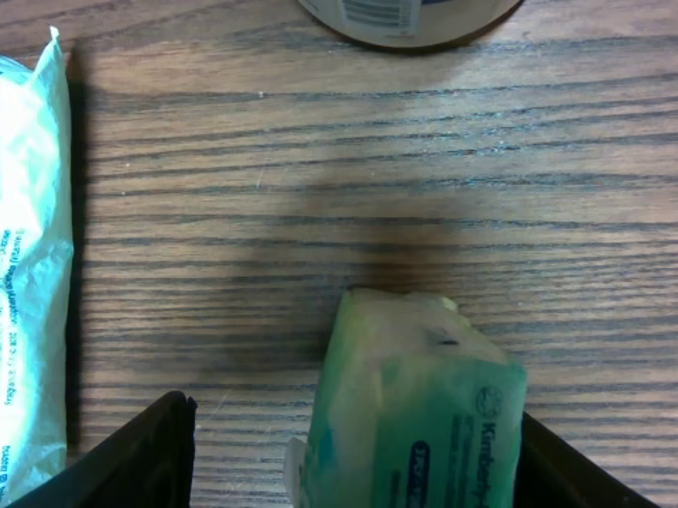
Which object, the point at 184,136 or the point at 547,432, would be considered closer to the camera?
the point at 547,432

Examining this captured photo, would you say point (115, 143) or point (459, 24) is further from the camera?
point (115, 143)

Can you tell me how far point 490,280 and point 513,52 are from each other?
0.174ft

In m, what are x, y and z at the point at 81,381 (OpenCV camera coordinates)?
(-0.069, 0.034, 0.123)

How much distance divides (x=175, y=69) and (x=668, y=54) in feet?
0.38

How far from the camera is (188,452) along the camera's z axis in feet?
0.31

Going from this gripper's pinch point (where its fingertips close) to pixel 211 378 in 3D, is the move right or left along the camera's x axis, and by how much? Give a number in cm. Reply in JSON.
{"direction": "left", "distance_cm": 3.5}

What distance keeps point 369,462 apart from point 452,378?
0.02m

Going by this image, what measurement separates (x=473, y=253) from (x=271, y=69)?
0.07 meters

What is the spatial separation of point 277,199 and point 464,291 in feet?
0.17

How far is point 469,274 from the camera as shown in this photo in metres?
0.11

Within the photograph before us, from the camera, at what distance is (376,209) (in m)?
0.11

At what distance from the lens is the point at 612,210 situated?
0.341ft

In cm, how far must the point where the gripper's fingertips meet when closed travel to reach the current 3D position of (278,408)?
2.8

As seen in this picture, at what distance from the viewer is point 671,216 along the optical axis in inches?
4.04

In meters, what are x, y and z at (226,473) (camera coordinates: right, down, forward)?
(-0.029, 0.058, 0.120)

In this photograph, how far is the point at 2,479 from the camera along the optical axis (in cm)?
10.0

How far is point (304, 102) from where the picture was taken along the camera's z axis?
0.11 metres

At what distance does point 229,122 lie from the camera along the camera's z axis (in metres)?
0.11

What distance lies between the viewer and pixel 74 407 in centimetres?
12.4

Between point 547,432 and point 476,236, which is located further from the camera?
point 476,236

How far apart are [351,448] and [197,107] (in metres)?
0.09

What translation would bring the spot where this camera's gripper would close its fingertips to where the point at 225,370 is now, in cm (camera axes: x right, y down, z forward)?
(-3.1, -0.5, 2.3)

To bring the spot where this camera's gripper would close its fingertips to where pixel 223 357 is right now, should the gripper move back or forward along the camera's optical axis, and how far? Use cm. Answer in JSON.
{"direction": "forward", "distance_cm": 2.3}

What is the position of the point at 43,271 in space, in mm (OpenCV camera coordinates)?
(-68, 4, 106)
